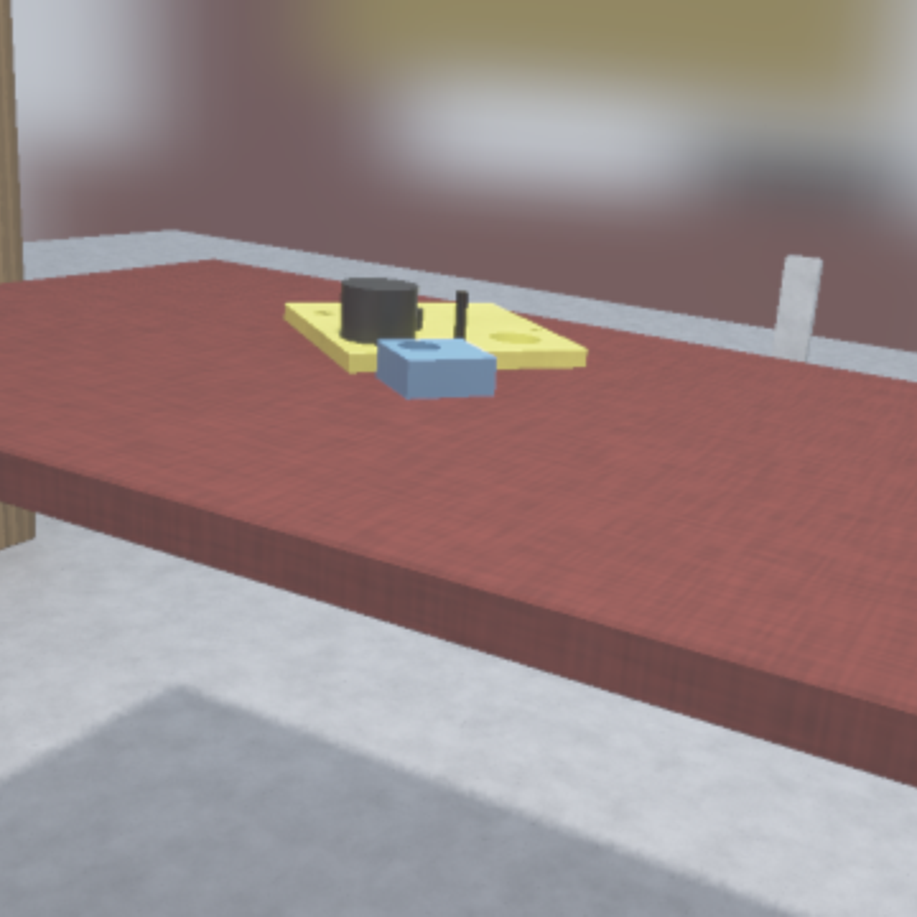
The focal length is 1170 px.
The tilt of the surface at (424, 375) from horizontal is 90°.
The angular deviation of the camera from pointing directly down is 73°.
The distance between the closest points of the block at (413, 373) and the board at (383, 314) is 1.3 cm.
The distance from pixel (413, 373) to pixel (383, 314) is 9.2 cm.
